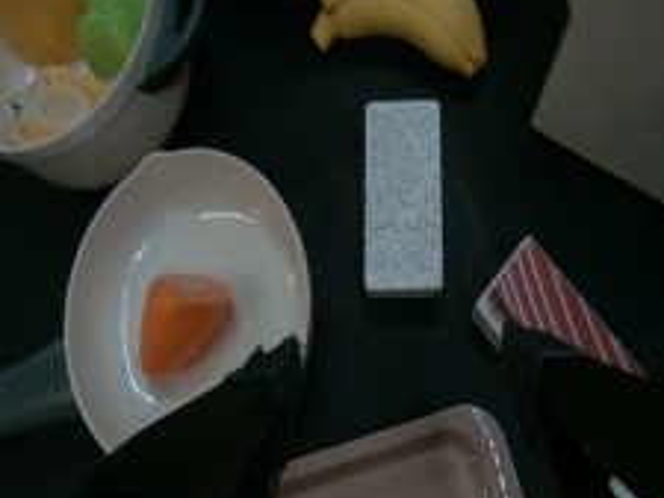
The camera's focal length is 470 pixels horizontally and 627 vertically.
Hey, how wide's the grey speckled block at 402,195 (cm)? It measures about 3.2cm.
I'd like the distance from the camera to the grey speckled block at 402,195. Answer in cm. 19.7cm or so.
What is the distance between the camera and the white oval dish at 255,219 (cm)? The camera is 20.5cm from the white oval dish at 255,219.
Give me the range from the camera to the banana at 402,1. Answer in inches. The camera is 7.9in from the banana at 402,1.
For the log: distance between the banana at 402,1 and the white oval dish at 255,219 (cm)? I'd say 9.6cm.
